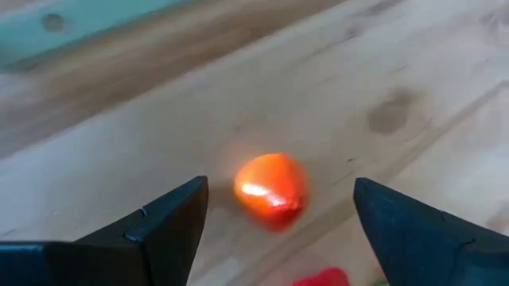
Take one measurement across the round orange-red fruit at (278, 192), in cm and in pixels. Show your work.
Physical span ≈ 3.0 cm
Edge pixels: (248, 162), (299, 213)
Span in pixels = sqrt((299 - 248)^2 + (213 - 162)^2) = 72 px
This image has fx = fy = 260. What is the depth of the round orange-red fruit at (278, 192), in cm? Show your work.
Distance from the camera = focal length * physical span / span in pixels = 260 * 3.0 / 72 = 10.8 cm
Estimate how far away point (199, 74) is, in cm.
11.0
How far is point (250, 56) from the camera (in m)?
0.117
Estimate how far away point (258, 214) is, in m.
0.106
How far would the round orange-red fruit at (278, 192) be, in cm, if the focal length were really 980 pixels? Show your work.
Distance from the camera = focal length * physical span / span in pixels = 980 * 3.0 / 72 = 40.8 cm
